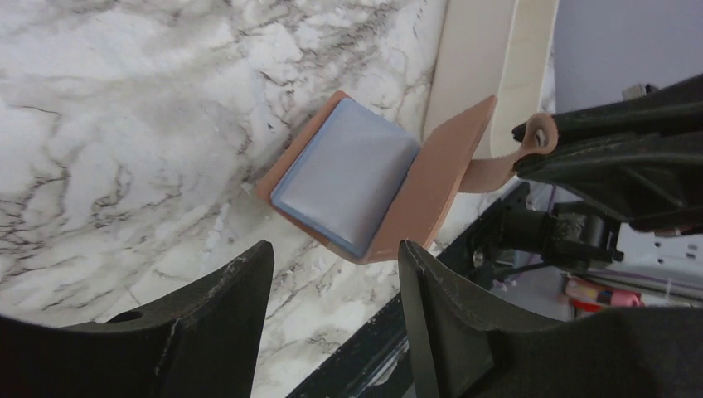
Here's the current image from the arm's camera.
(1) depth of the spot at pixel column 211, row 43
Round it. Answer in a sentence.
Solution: The estimated depth of the spot at pixel column 211, row 43 from the camera is 22 cm.
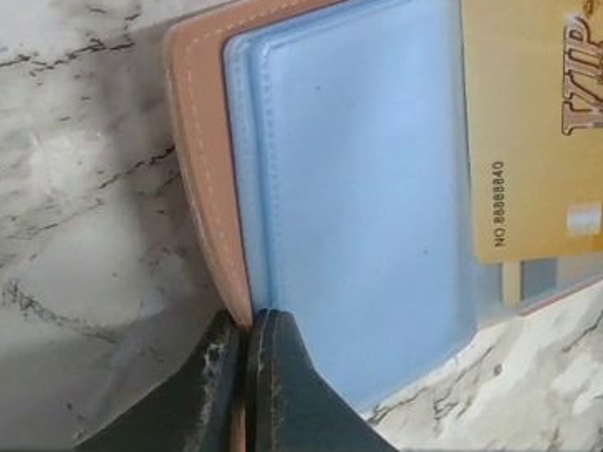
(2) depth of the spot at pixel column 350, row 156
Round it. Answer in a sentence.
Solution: The estimated depth of the spot at pixel column 350, row 156 from the camera is 15 cm.
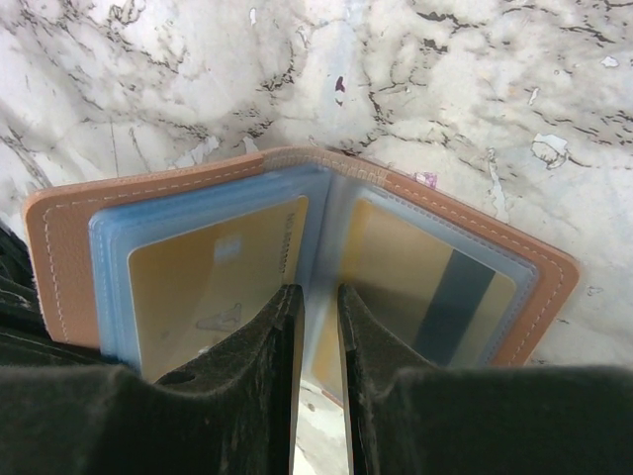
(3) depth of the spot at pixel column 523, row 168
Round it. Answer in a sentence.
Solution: The estimated depth of the spot at pixel column 523, row 168 from the camera is 11 cm.
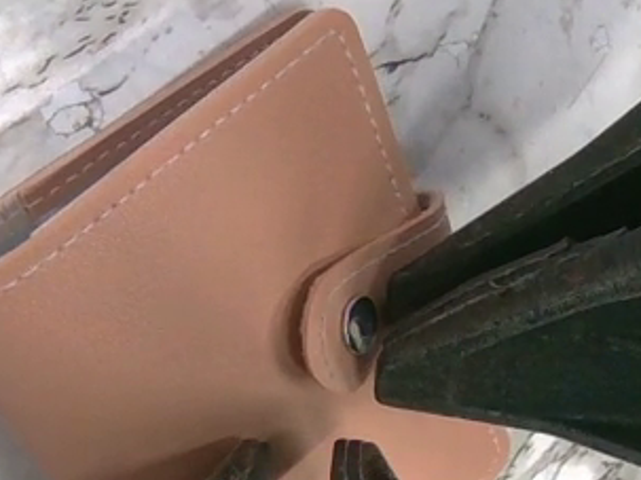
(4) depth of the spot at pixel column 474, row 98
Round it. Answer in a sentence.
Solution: The estimated depth of the spot at pixel column 474, row 98 from the camera is 19 cm.
